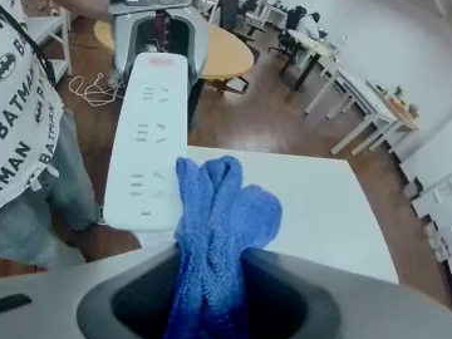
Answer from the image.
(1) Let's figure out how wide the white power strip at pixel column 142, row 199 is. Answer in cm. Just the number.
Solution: 5.3
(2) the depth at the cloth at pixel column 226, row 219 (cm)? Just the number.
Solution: 10.0
